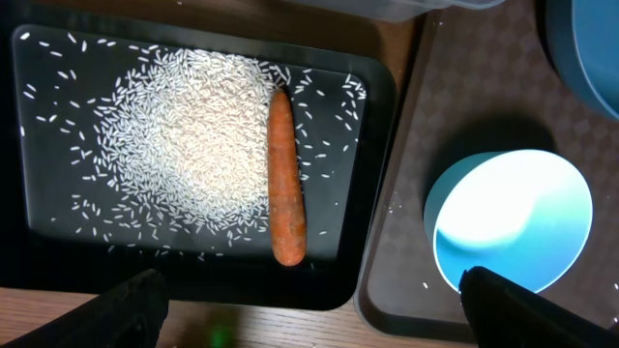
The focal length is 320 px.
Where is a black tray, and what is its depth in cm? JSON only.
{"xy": [61, 262], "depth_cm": 24.7}
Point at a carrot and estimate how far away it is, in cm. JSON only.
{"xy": [286, 209], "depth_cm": 22.9}
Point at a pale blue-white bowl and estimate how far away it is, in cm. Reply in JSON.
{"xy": [508, 213], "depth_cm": 26.7}
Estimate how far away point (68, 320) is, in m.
0.063
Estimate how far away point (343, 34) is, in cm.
22.5
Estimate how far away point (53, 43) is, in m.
0.210
